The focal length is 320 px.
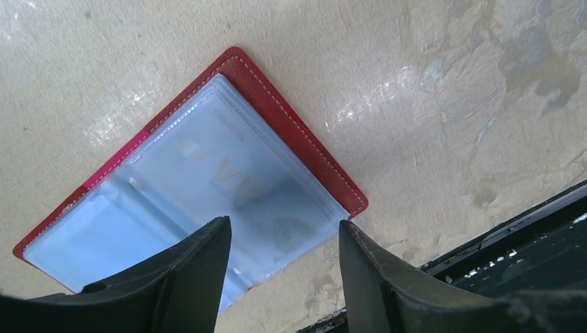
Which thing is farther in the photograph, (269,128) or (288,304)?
(288,304)

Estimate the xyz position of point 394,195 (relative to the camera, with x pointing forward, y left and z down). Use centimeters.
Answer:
(17.5, -5.5, 1.6)

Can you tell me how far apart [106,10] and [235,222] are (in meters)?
0.108

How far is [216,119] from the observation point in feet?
0.469

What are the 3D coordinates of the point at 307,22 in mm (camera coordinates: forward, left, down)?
(139, -6, -61)

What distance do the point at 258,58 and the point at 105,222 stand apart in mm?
111

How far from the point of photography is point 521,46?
148 mm

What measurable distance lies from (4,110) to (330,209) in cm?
15.6

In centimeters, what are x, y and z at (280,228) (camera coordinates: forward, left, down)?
(16.7, 0.7, 3.2)

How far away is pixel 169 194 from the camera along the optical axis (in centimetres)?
16.0

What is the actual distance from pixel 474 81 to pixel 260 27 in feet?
0.340

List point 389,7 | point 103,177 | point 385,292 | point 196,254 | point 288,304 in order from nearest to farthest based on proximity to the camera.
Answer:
point 385,292 → point 196,254 → point 389,7 → point 103,177 → point 288,304

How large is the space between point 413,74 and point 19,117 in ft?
0.594

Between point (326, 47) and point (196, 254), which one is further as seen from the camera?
point (326, 47)

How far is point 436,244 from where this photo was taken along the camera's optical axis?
190mm

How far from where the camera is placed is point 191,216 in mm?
164

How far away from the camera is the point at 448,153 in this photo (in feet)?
0.547

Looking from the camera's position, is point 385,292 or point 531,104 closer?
point 385,292

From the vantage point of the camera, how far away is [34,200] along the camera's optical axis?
0.534 ft

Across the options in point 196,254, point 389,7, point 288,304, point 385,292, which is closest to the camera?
point 385,292

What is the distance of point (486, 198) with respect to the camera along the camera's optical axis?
7.05 inches

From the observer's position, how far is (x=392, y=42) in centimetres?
14.4

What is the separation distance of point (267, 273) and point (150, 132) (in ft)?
0.315
